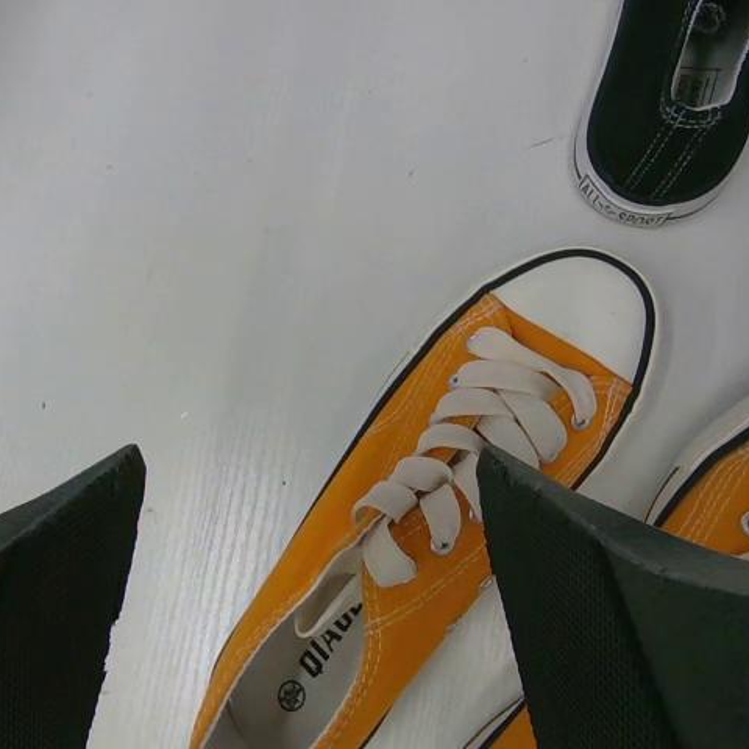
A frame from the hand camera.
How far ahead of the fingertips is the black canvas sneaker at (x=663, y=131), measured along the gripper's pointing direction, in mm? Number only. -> 119
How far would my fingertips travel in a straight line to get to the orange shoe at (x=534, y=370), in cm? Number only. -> 11.0
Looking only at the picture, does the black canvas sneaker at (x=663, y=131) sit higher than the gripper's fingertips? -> yes
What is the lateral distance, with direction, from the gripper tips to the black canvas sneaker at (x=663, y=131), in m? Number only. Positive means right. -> 0.124
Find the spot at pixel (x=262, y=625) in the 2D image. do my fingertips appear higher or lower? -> higher
